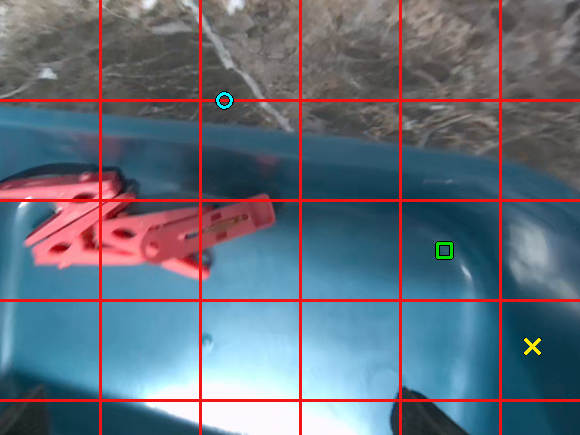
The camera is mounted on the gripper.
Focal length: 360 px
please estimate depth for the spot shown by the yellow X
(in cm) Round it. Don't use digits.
thirteen centimetres
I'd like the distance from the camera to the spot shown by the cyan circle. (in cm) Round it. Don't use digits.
sixteen centimetres
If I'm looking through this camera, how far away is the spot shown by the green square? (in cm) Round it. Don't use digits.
sixteen centimetres
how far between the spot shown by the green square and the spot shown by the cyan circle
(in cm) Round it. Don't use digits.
eleven centimetres
